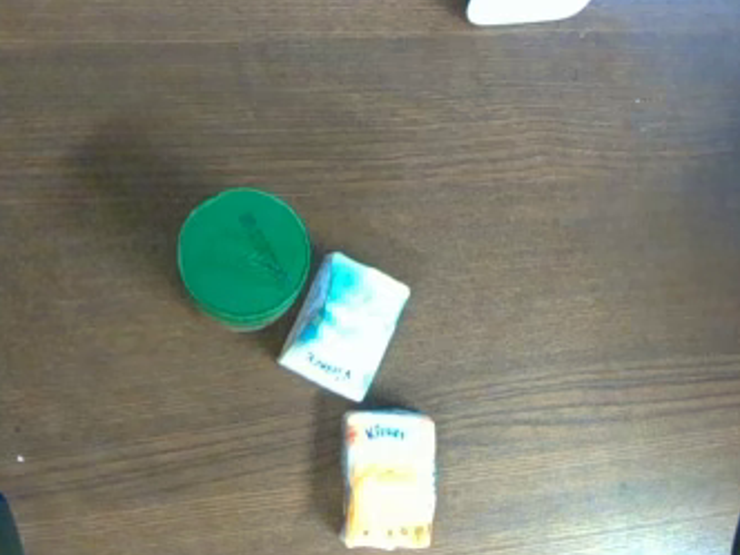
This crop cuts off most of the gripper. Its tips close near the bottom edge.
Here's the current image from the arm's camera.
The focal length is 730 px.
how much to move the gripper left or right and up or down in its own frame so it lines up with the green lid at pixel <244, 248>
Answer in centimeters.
left: 6.9 cm / down: 7.6 cm
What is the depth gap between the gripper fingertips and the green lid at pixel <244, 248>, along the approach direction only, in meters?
0.260 m
